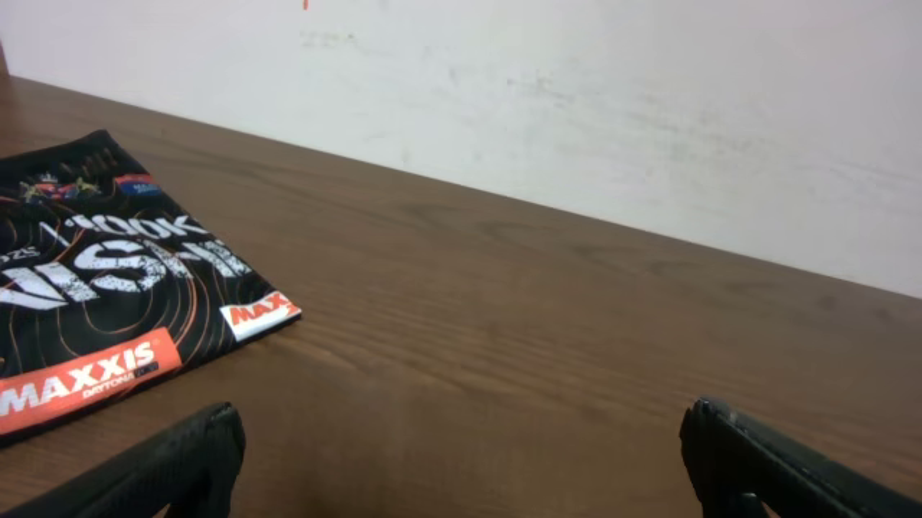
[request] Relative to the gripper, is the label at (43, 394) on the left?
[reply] Yes.
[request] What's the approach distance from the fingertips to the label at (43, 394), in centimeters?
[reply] I'd say 10.5 cm.
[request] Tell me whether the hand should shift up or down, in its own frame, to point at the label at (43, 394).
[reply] Shift down.
